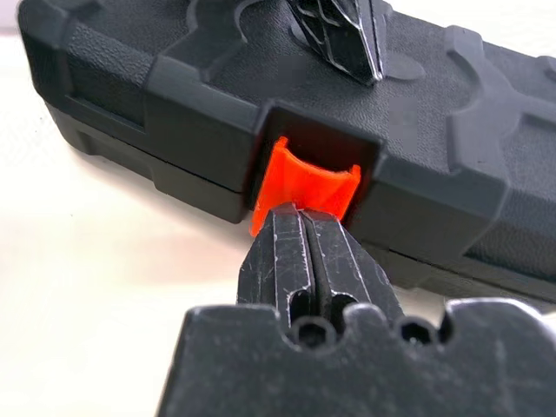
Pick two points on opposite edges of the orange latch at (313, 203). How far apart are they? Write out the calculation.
True span ≈ 2.7 cm
Edge pixels: (262, 183), (343, 215)
Span in pixels = √((343 − 262)² + (215 − 183)²) = 87 px
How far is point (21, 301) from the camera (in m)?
0.120
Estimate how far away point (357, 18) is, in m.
0.116
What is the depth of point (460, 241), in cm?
10.4
